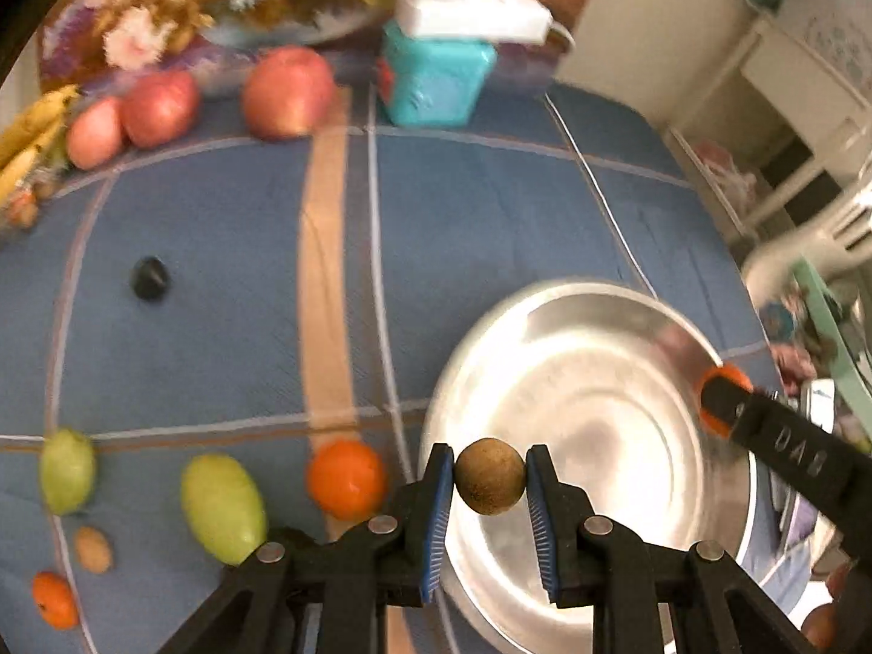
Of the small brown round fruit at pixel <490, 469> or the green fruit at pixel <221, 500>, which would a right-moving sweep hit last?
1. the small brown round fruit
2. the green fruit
1. the small brown round fruit
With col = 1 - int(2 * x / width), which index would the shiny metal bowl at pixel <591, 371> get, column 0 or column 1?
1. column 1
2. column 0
2. column 0
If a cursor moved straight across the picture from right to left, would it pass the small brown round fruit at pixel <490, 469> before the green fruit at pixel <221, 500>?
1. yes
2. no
1. yes
